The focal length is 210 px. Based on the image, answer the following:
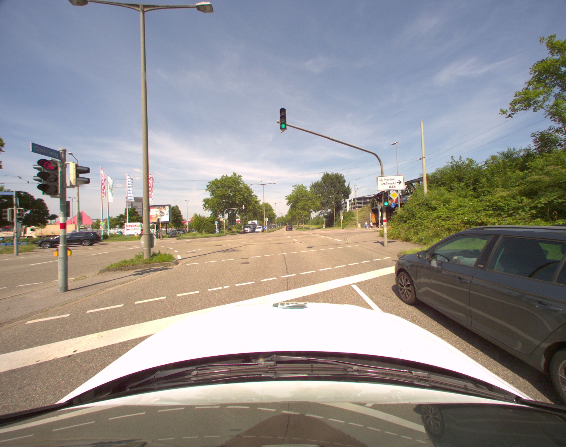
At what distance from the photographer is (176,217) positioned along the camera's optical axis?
52899 mm

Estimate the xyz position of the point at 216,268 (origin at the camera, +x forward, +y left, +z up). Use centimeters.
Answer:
(731, 241, -158)

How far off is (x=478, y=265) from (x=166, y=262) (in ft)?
29.3

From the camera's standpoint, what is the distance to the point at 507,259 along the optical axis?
2.59 meters

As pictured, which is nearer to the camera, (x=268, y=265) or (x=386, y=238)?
(x=268, y=265)

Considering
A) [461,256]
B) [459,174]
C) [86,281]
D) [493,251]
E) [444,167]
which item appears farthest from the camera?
[444,167]

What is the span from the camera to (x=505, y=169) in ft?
43.5

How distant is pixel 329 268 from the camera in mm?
6934

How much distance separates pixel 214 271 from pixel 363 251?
23.6ft

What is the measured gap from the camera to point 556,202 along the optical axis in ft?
26.9

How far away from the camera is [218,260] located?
29.4 ft

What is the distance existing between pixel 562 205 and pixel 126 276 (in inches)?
602

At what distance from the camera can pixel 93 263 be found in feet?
31.1

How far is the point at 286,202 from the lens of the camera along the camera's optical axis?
198ft

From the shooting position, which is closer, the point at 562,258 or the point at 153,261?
the point at 562,258

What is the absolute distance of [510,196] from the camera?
981cm

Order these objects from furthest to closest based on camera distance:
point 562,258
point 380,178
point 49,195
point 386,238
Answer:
point 386,238
point 380,178
point 49,195
point 562,258

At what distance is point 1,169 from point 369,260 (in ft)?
173

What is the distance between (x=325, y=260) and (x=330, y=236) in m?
16.3

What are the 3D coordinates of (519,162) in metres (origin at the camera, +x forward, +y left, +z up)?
(14.18, -15.58, 3.97)

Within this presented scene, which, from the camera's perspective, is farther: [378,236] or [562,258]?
[378,236]

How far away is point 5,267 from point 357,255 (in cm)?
1632

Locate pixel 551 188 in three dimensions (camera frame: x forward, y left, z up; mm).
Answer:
(8646, -10786, 1359)
